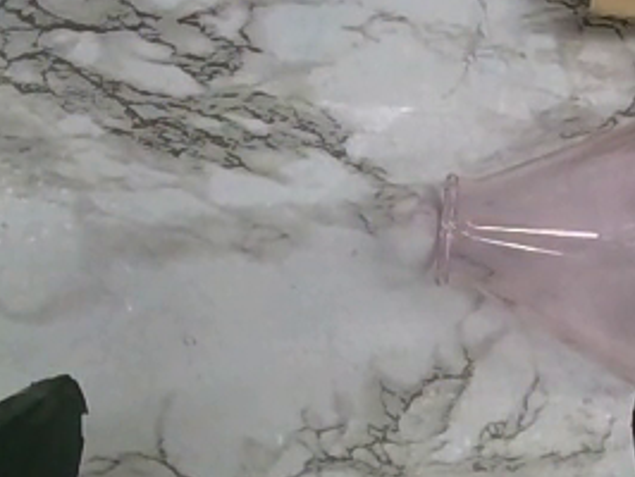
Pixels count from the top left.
please estimate depth for the point at (108, 184)
A rough figure will do. Spell it out.
Answer: Ten inches
Report the point-to-point distance between the point at (526, 244) and the point at (287, 84). A rough figure will do. Spell it out.
Answer: Three inches
Please estimate how far the point at (595, 332) lies from the point at (239, 337). A rough figure will do. Spell it out.
Answer: Five inches
What's the depth to the point at (170, 244)? A rough figure will do. Spell it out.
Answer: Ten inches
Tell me the distance from the viewpoint to the point at (239, 337). A rough figure will do. Spell it out.
Answer: Ten inches
Estimate depth: the point at (483, 106). A rough figure will do. Spell it out.
Answer: Eleven inches
What distance separates the point at (287, 84) from the camera? A rough figure will do. Spell it out.
Answer: Eleven inches
